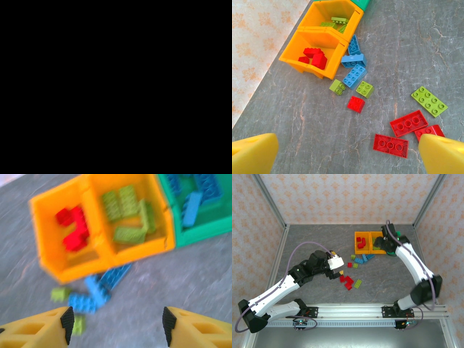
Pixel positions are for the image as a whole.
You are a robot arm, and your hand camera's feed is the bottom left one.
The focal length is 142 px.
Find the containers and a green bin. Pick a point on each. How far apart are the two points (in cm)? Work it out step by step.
Containers: at (106, 259), depth: about 26.2 cm
Green bin: at (203, 233), depth: about 23.7 cm
Difference across the image: about 17.0 cm
Depth difference = 26.2 - 23.7 = 2.5 cm
Distance = sqrt(difference across the image^2 + depth difference^2) = sqrt(17.0^2 + 2.5^2) = 17.2 cm
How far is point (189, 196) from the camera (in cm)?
25.4
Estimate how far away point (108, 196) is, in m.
0.301
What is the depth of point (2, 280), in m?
0.384
